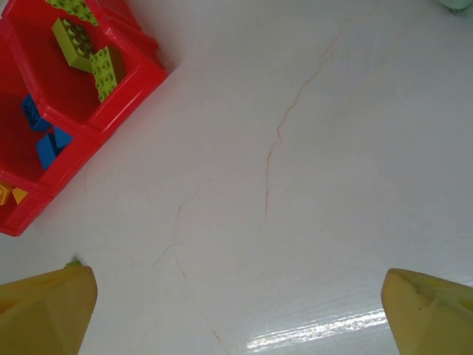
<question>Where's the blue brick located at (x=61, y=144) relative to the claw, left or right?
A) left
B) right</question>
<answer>A)</answer>
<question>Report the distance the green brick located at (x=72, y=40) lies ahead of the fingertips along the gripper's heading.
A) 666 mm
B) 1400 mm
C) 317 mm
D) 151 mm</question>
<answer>C)</answer>
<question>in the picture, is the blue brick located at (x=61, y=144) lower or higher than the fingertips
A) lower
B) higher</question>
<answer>B)</answer>
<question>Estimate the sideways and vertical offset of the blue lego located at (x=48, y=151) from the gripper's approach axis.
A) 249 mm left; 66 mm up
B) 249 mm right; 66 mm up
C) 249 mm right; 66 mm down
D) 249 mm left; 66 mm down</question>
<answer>D)</answer>
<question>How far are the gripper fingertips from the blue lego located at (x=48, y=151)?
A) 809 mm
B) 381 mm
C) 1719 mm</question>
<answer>B)</answer>
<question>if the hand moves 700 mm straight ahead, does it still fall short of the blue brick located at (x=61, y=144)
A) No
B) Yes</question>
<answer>A)</answer>
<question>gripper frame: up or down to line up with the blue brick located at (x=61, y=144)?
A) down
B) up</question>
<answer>A)</answer>
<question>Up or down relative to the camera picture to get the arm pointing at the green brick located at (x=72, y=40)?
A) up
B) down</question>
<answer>A)</answer>
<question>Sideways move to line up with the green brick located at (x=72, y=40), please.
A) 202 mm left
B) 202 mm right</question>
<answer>A)</answer>
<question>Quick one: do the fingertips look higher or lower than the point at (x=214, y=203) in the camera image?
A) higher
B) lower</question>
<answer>B)</answer>
